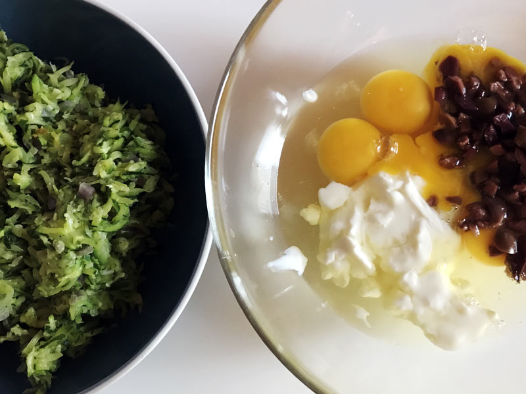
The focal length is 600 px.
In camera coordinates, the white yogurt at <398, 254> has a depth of 31.7 cm.
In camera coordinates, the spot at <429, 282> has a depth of 31.6 cm.
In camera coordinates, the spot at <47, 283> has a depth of 29.2 cm.
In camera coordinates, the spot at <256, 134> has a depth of 33.7 cm.
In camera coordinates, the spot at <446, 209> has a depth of 33.6 cm.
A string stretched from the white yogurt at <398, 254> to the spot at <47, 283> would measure 17.8 cm.
